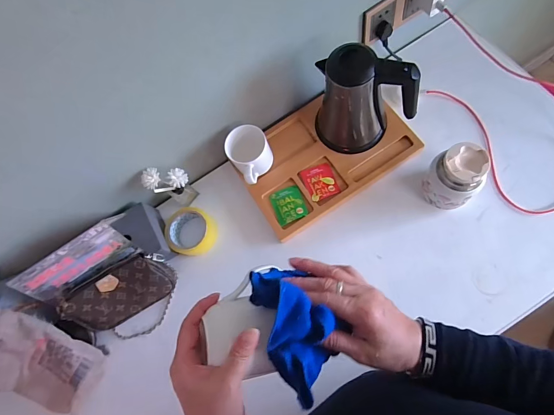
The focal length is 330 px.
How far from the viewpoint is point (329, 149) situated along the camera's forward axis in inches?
27.84

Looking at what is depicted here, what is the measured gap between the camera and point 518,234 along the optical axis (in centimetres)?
60.6

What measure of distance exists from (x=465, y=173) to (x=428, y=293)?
0.232 metres

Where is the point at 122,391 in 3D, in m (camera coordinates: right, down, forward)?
(-0.305, 0.367, 0.673)

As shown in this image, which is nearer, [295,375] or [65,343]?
[295,375]

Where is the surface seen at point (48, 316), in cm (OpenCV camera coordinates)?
(-42.7, 20.6, 64.5)

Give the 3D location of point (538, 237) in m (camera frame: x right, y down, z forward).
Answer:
(0.496, 0.056, 0.593)

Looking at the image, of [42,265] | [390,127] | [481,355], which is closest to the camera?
[481,355]

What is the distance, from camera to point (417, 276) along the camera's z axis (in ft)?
1.997

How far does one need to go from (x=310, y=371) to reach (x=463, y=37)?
77.1cm

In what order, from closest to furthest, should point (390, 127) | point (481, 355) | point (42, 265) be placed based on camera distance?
1. point (481, 355)
2. point (42, 265)
3. point (390, 127)

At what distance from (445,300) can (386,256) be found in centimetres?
12.9

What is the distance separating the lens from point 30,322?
1.975 feet

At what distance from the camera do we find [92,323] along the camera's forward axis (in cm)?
63.5

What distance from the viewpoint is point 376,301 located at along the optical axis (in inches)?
12.30

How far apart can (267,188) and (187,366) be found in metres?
0.431

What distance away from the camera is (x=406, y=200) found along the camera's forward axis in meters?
0.643

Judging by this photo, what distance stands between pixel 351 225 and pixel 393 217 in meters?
0.085

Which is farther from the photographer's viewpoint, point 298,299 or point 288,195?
point 288,195

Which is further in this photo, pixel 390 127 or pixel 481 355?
pixel 390 127

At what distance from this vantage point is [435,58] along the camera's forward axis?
76.7cm

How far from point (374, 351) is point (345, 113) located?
1.495 feet

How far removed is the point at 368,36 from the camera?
26.87 inches
